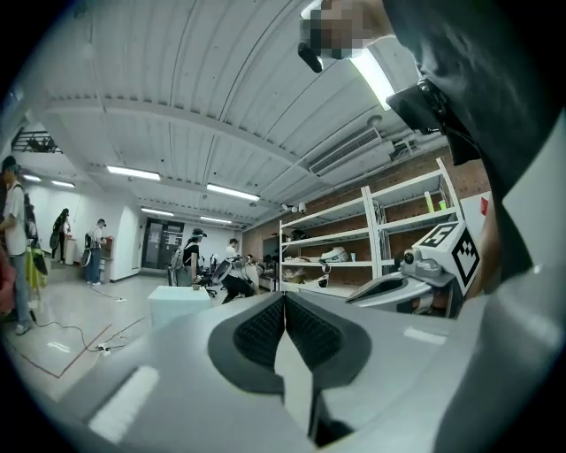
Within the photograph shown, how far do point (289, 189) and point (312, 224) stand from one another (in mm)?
1244

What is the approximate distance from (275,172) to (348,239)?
2.075 m

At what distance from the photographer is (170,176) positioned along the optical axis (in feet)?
8.690

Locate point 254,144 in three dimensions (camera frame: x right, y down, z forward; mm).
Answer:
(-425, -1224, 1804)

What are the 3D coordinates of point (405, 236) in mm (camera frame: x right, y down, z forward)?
(1866, 164, 1600)

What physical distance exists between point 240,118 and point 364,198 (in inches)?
81.49

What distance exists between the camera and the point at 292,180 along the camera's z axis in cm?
316.0

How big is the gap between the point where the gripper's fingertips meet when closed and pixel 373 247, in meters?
1.758

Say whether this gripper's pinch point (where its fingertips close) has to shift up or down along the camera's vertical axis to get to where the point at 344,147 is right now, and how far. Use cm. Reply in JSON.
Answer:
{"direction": "up", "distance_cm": 127.5}

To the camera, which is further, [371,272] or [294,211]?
[294,211]

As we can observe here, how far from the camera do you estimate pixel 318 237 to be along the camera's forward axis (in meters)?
2.266

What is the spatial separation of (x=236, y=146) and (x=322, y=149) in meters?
1.517

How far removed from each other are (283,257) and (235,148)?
2.606m

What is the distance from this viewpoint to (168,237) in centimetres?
452.8

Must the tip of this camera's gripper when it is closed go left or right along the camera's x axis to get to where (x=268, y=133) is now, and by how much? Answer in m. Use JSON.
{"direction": "left", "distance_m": 0.229}

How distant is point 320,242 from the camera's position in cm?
265.4

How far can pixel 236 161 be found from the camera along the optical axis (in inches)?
96.12

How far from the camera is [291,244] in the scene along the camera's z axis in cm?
283.3

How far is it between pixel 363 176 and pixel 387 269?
168.9cm

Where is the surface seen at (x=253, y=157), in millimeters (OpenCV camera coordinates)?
(-561, -1310, 2374)

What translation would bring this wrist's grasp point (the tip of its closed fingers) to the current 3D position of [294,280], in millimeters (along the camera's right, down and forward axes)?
(229, 1063, 2514)

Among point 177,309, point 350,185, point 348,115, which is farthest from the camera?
point 350,185

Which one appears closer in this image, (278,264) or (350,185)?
(350,185)

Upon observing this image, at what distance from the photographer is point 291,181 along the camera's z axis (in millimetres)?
3183

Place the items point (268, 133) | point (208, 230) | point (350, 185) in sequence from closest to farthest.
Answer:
point (268, 133)
point (350, 185)
point (208, 230)

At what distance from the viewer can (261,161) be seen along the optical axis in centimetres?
247.9

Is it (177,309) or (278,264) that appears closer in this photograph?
(177,309)
